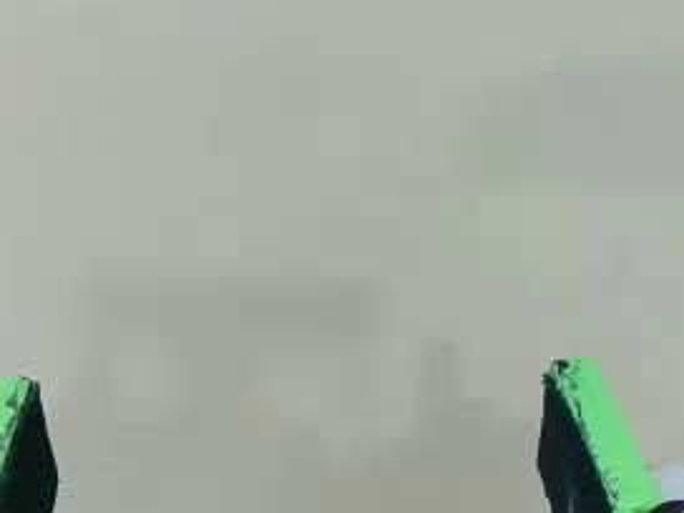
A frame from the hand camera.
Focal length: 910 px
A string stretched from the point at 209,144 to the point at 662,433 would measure 15.1 cm.
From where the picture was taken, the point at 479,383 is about 24.6 cm away.
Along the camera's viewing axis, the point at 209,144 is 25.0 cm out.
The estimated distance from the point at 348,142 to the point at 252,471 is 9.6 cm.
